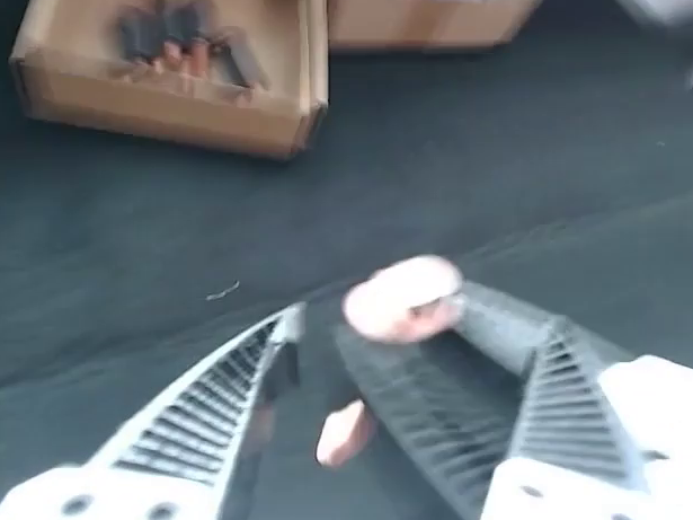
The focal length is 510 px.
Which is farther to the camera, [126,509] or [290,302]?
[290,302]

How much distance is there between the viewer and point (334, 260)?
0.24 m

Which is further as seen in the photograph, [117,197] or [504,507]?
[117,197]

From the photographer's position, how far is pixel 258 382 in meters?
0.10

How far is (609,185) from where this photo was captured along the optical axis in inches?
12.06

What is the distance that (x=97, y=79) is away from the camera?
0.21m

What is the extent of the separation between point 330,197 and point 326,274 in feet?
0.13

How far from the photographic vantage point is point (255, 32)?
10.11 inches

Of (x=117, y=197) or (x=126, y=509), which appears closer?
(x=126, y=509)

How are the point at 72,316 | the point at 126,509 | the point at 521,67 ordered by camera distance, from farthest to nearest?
1. the point at 521,67
2. the point at 72,316
3. the point at 126,509

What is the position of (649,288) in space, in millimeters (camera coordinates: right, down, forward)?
(170, 16, 291)

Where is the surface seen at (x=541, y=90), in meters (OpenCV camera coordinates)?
(0.119, -0.103, 0.314)

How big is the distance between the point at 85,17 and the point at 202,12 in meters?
0.05

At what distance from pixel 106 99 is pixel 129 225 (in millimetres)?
56

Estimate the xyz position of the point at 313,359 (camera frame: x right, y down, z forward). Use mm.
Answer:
(-14, 43, 223)

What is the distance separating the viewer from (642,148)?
1.065 feet

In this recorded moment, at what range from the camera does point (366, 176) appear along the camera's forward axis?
0.849ft

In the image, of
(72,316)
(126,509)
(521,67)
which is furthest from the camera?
(521,67)

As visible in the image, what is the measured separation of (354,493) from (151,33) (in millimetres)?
223

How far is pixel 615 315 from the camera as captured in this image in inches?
10.97

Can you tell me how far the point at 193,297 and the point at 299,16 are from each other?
15.7 centimetres

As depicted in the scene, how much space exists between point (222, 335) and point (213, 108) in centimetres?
10.1

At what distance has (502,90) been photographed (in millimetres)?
305
